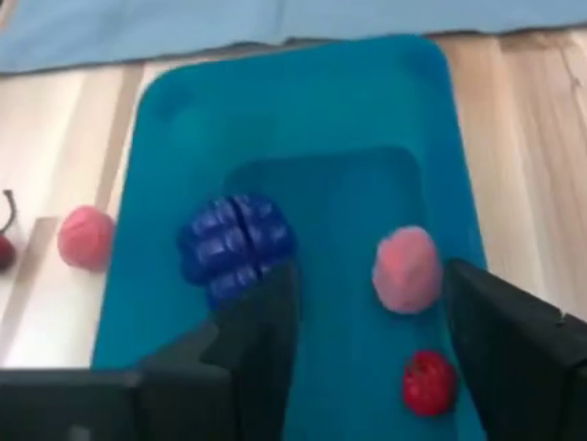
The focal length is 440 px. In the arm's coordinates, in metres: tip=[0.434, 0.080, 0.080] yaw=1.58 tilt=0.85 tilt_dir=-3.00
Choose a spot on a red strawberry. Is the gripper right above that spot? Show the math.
Red strawberry: pixel (429, 372)
Going straight down, the gripper lands at: (384, 338)
Offset right in the image ≈ 0.017 m
Offset up in the image ≈ -0.014 m
Image right, in the arm's axes = (cos(yaw), sin(yaw)) = (cos(1.58), sin(1.58)) = (-0.009, 1.000)
Image up, in the arm's axes = (-sin(yaw), cos(yaw)) = (-1.000, -0.009)
Move = offset right × image right + offset up × image up = 0.017 × (-0.009, 1.000) + (-0.014) × (-1.000, -0.009) = (0.014, 0.017) m
Goal = tip + move = (0.434, 0.080) + (0.014, 0.017) = (0.448, 0.097) m
Length of the move = √(0.014² + 0.017²) = 0.022 m
Lined up (within 0.02 m)? 0.022 ≥ 0.02, so no
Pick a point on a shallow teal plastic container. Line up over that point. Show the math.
Shallow teal plastic container: pixel (317, 126)
Going straight down, the gripper lands at: (384, 338)
Offset right in the image ≈ -0.026 m
Offset up in the image ≈ 0.097 m
Image right, in the arm's axes = (cos(yaw), sin(yaw)) = (cos(1.58), sin(1.58)) = (-0.009, 1.000)
Image up, in the arm's axes = (-sin(yaw), cos(yaw)) = (-1.000, -0.009)
Move = offset right × image right + offset up × image up = -0.026 × (-0.009, 1.000) + 0.097 × (-1.000, -0.009) = (-0.097, -0.027) m
Goal = tip + move = (0.434, 0.080) + (-0.097, -0.027) = (0.337, 0.053) m
Length of the move = √((-0.097)² + (-0.027)²) = 0.101 m
Already lined up (within 0.02 m)? 0.101 ≥ 0.02, so no
